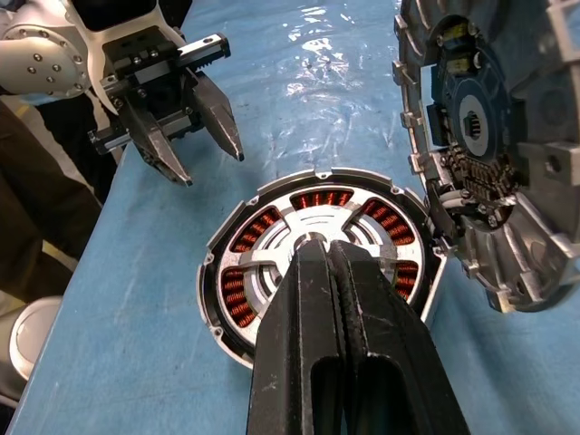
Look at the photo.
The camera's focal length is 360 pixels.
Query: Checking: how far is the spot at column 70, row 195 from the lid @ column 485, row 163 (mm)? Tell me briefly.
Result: Just about 1039 millimetres.
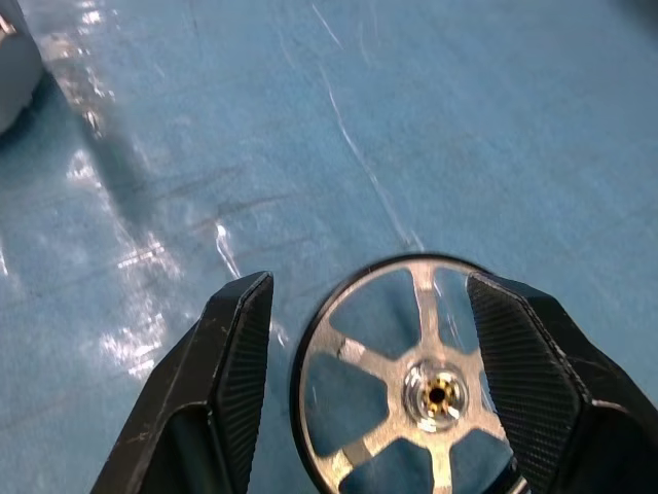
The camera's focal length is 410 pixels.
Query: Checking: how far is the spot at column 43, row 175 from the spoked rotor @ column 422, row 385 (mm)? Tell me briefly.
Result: Just about 163 millimetres.
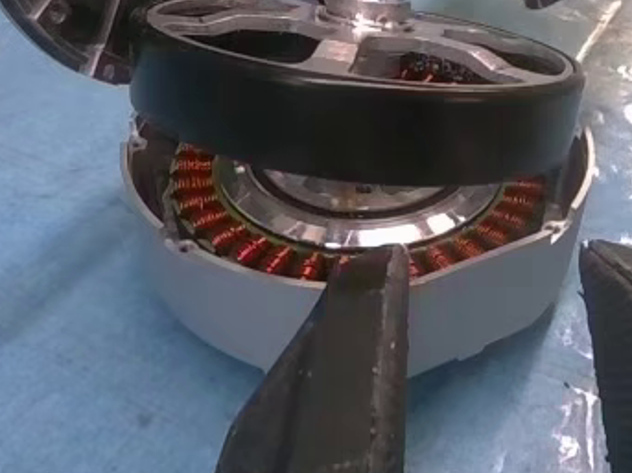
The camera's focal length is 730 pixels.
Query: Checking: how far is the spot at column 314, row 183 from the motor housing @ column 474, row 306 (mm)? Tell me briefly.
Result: Just about 40 millimetres.
